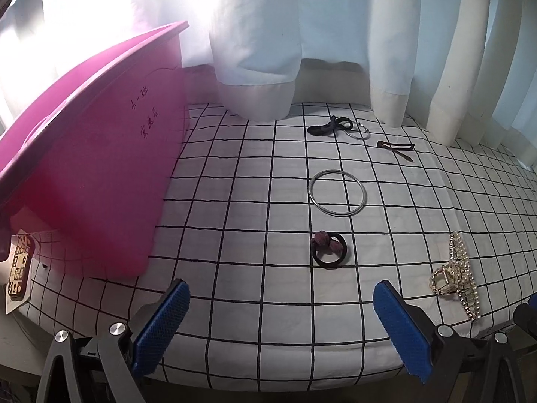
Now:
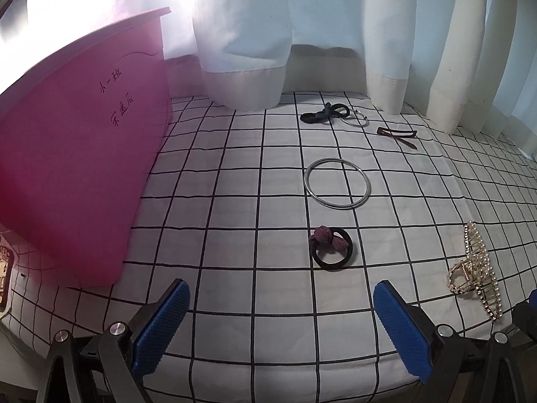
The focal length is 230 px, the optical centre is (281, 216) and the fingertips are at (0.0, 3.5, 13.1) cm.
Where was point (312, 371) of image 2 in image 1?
[308, 352]
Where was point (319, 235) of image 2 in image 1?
[318, 238]
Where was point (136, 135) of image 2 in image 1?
[160, 144]
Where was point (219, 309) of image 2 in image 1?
[233, 297]
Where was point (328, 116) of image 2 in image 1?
[332, 128]
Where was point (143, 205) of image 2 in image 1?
[165, 207]
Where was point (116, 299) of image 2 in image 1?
[141, 288]
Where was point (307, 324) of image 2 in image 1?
[305, 312]
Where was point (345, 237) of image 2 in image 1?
[341, 241]
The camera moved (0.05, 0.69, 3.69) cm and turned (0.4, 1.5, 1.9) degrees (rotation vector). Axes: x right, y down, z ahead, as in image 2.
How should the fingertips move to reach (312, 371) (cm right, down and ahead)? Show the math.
Match in image 1: (308, 352)
Lens distortion: too large to triangulate
Depth ≈ 13.7 cm
Right of the camera ≈ 2.2 cm
Down from the camera ≈ 11.2 cm
From the fingertips = (right, down, depth) - fingertips = (2.2, 11.2, 13.7) - (0.0, 3.5, 13.1) = (2.2, 7.7, 0.6) cm
Between the fingers? no
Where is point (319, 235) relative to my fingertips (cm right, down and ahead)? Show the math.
Match in image 1: (318, 238)
Lens distortion: small
Corrected for the turn = (318, 238) rotated by (-0.4, -1.5, -1.9) degrees = (313, 238)
Shift in x = 313 - 319 = -6 px, too small to triangulate
Depth ≈ 18.5 cm
Right of the camera = (x - centre x) * depth / focal length = (319 - 281) * 18.5 / 230 = 3.1 cm
Down from the camera = (y - centre y) * depth / focal length = (235 - 216) * 18.5 / 230 = 1.5 cm
From the fingertips = (right, down, depth) - fingertips = (3.1, 1.5, 18.5) - (0.0, 3.5, 13.1) = (3.1, -2.0, 5.4) cm
Between the fingers? no
